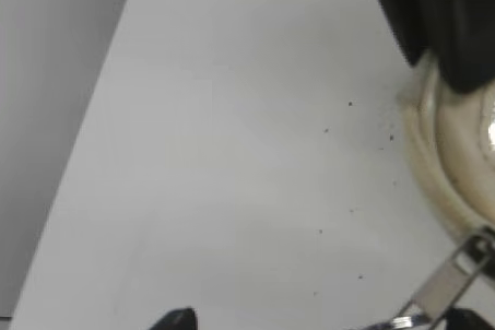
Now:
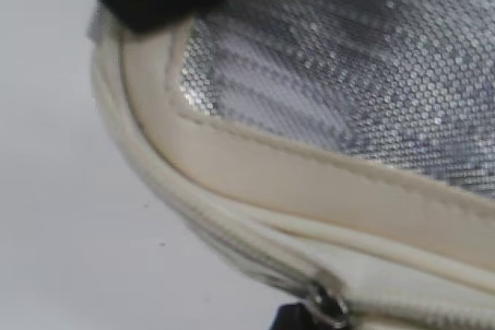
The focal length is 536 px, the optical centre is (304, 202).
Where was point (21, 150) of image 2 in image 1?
[197, 229]
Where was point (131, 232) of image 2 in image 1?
[295, 311]
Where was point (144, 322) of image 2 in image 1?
out of view
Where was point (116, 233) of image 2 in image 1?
[279, 311]
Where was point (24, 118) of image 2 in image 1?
[204, 201]
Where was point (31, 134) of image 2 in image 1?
[208, 216]
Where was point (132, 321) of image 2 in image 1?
out of view
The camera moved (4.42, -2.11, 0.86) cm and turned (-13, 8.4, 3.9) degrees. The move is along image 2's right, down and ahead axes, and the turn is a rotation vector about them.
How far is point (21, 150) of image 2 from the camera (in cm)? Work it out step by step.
In image 1: (197, 229)
Lens distortion: small
With the camera's turn undone = (197, 229) rotated by (13, -8.4, -3.9) degrees = (108, 115)
Shift in x = 108 - 21 = 87 px
Pixels from centre = 108 - 304 = -196 px
Depth = (focal length * move right - pixels from centre * move ahead) / shift = (536 * 4.42 - (-196) * 0.86) / 87 = (2369.12 - (-168.56)) / 87 = 2537.68 / 87 = 29.2 cm
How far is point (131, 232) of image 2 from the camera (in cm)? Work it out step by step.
In image 1: (295, 311)
Lens distortion: small
With the camera's turn undone = (295, 311) rotated by (13, -8.4, -3.9) degrees = (220, 191)
Shift in x = 220 - 131 = 89 px
Pixels from centre = 220 - 304 = -84 px
Depth = (focal length * move right - pixels from centre * move ahead) / shift = (536 * 4.42 - (-84) * 0.86) / 89 = (2369.12 - (-72.24)) / 89 = 2441.36 / 89 = 27.4 cm
